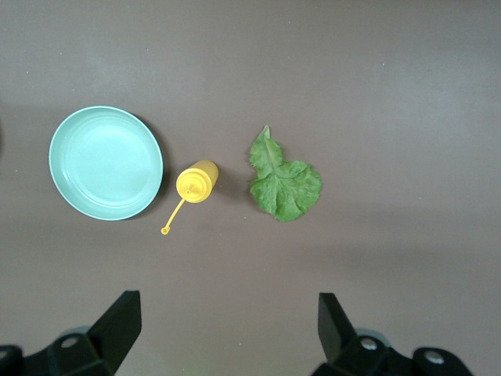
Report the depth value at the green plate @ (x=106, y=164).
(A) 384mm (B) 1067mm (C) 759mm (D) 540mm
(D)
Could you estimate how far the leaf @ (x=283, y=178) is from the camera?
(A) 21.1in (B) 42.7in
(A)
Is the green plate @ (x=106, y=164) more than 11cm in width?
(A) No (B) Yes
(B)
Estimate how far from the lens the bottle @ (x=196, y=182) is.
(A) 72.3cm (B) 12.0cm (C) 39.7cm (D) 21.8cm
(C)
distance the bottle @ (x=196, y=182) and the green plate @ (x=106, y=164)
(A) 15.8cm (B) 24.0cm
(B)
